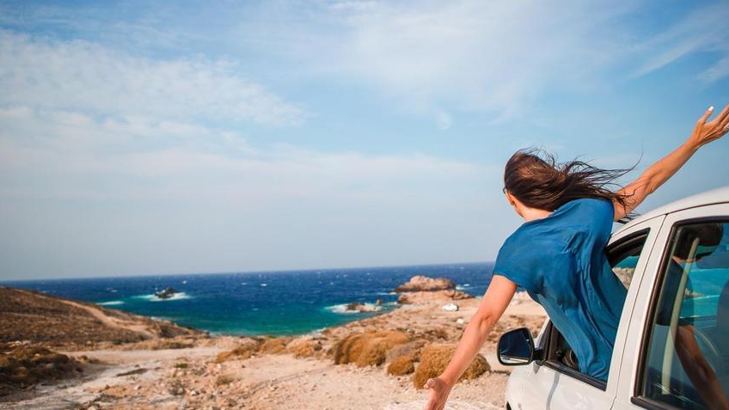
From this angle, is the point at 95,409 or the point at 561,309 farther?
the point at 95,409

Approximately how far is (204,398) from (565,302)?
37.5 feet

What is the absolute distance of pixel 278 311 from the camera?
5848cm

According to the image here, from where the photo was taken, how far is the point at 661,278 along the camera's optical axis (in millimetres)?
1769

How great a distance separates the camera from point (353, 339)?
52.5ft

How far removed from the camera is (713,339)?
5.68ft

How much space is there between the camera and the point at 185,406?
1088cm

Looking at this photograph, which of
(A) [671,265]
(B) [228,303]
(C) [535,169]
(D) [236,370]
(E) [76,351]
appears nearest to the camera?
(A) [671,265]

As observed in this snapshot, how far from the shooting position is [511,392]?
3.04 meters

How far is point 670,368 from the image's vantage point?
5.64 feet

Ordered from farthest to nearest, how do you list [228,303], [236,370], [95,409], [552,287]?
[228,303]
[236,370]
[95,409]
[552,287]

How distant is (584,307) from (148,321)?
41627 millimetres

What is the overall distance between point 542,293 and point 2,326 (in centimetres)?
3265

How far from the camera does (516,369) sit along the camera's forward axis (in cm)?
316

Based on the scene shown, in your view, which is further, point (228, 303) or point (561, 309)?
point (228, 303)

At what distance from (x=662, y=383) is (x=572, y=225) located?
69 cm

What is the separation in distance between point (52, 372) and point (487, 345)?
1260 cm

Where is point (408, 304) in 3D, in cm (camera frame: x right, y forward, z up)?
(480, 5707, -1080)

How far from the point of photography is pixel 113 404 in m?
11.1

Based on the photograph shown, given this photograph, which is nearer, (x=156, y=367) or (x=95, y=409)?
(x=95, y=409)

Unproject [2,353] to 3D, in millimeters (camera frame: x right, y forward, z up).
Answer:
(-10121, 14799, -4155)

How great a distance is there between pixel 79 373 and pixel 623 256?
688 inches

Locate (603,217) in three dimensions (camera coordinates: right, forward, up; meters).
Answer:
(1.03, 2.27, -0.05)
